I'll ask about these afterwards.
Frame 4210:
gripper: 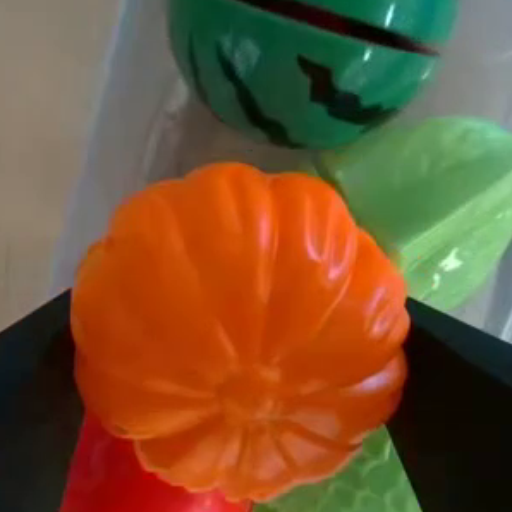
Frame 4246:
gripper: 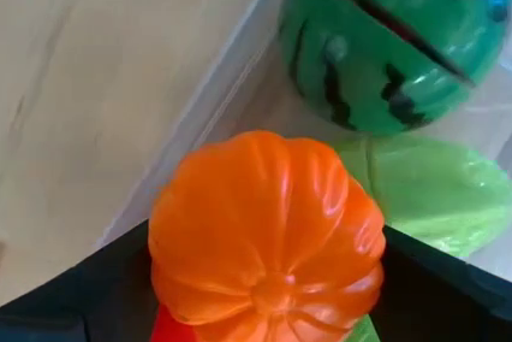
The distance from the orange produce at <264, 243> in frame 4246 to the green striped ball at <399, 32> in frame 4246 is 6.5 cm.
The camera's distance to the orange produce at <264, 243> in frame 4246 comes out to 7.4 cm.
